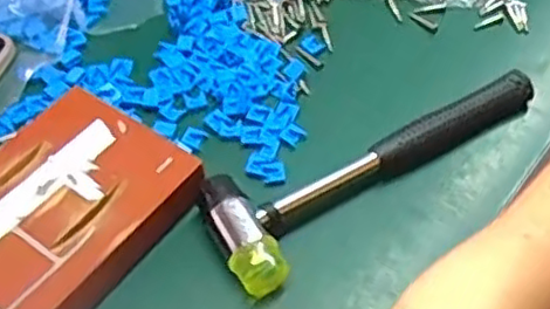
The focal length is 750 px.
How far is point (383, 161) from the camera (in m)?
0.460
